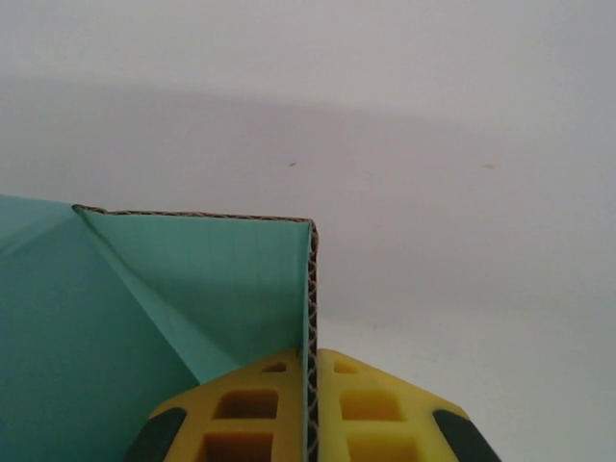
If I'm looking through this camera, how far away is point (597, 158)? Roughly 25.4 cm.
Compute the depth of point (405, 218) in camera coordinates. The depth is 23.4 cm.
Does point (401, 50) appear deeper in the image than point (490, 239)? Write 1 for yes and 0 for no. 1
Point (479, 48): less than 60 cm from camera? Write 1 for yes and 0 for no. 1
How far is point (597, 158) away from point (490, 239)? Straight line: 10.3 cm.
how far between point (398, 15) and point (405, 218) 16.5 cm or so.
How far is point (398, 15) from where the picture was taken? 28.5 cm or so.
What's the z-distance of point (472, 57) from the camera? It's about 27.6 cm away.
